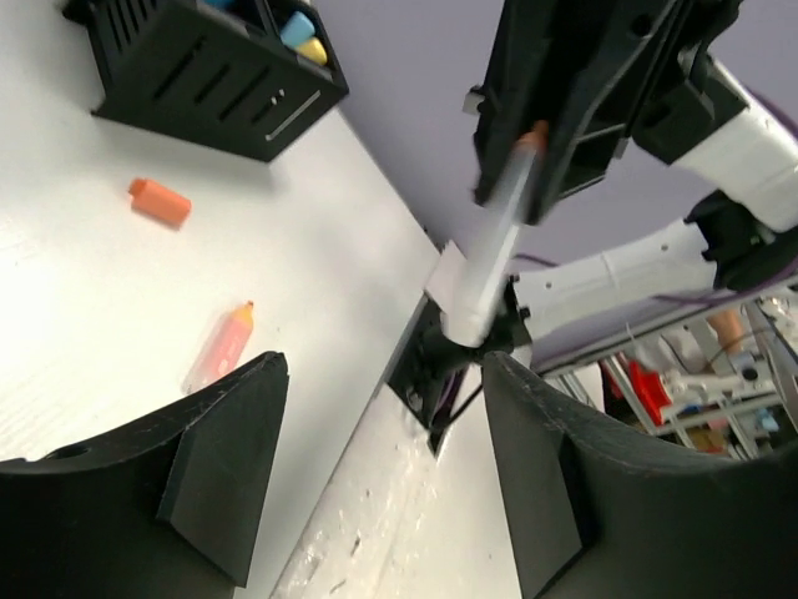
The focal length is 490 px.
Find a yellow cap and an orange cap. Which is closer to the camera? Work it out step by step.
Yellow cap: pixel (314, 50), depth ≈ 46.3 cm
Orange cap: pixel (156, 200), depth ≈ 38.2 cm
Compare the depths: 38.2 < 46.3
Answer: orange cap
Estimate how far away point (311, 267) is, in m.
0.526
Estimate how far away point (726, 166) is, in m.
0.352
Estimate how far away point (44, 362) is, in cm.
28.6
